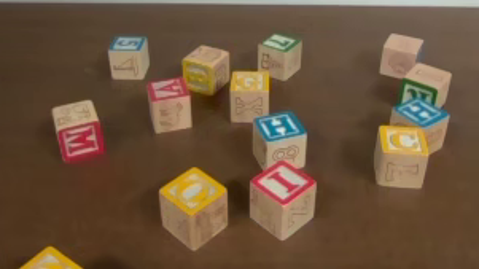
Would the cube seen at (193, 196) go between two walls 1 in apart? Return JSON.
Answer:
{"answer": false}
